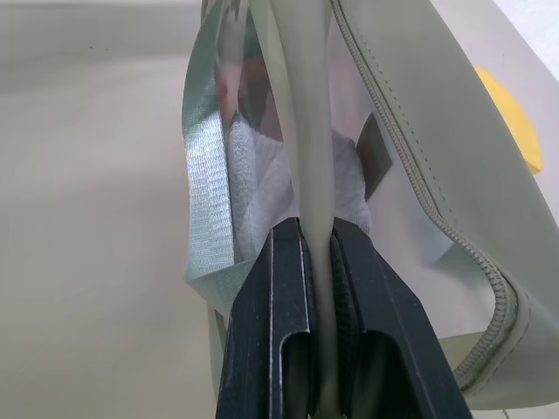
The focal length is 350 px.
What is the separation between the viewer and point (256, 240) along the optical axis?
4.76 inches

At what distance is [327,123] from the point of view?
8.3cm

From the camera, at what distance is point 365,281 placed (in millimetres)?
64

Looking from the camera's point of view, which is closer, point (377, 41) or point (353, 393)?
point (353, 393)

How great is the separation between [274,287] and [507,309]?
0.047m

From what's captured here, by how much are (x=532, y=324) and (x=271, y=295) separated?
5.5 cm

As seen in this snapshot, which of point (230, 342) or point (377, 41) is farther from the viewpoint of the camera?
point (377, 41)

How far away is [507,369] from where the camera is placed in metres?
0.070

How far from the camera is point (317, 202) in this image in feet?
0.256

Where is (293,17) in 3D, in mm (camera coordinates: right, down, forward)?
(5, -52, 93)

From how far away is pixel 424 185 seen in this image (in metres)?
0.089

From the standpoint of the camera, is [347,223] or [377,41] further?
[377,41]

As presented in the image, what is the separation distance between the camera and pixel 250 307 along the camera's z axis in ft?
0.202

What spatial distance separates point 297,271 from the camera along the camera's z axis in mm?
67

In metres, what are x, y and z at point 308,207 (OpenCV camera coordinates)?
(0.008, 0.000, 0.078)

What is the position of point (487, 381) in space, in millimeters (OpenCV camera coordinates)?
(44, 35, 70)

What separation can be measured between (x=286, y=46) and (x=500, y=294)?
77 millimetres

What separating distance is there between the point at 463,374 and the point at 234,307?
4.8 cm

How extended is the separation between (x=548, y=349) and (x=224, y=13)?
0.159m

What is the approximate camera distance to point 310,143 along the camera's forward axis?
8.1cm
